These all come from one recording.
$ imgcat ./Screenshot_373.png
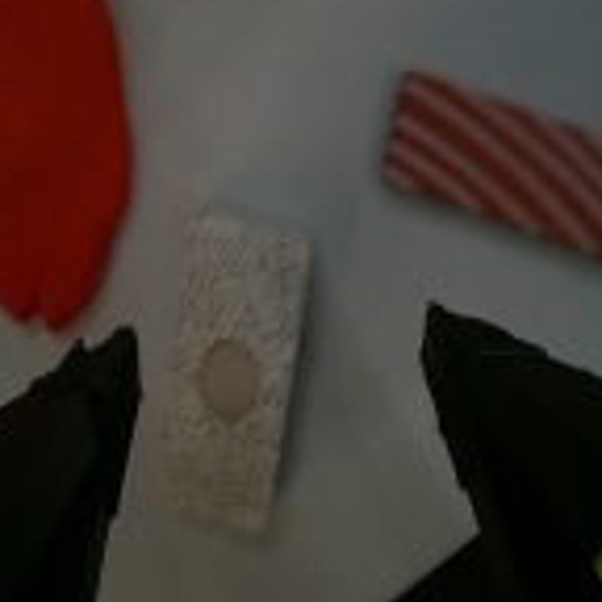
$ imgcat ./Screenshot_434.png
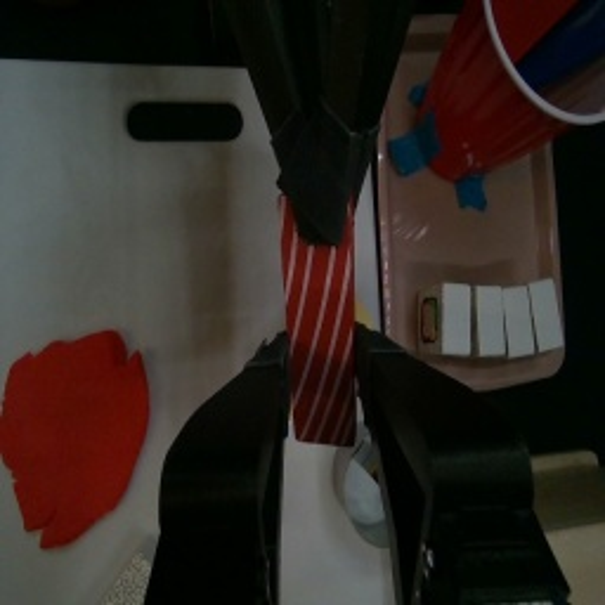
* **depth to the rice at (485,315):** 9.7 in
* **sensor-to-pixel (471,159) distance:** 10.0 in
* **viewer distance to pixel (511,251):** 11.7 in
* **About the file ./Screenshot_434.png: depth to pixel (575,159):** 12.8 in
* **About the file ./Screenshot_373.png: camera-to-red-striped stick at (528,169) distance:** 7.5 in
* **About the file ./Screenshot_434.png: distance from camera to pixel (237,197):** 10.6 in
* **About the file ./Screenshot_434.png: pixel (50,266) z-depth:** 9.6 in
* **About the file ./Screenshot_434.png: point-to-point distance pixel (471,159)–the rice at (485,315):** 3.2 in
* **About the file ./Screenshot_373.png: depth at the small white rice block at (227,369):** 7.8 in
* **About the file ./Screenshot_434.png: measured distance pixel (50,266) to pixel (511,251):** 13.4 in
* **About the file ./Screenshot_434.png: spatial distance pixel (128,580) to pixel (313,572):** 4.6 in
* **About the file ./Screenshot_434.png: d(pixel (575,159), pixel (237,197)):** 11.7 in
